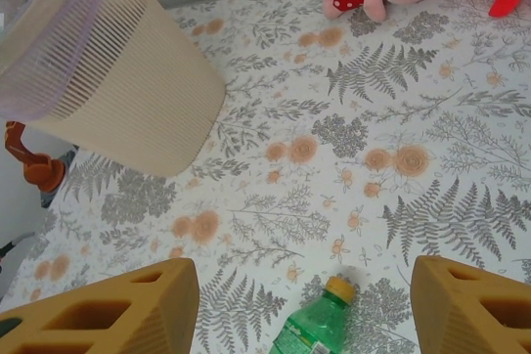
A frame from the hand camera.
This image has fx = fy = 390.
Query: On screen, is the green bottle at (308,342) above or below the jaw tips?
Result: below
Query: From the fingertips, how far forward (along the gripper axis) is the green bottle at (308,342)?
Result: about 6.5 in
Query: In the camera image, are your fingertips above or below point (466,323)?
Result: above
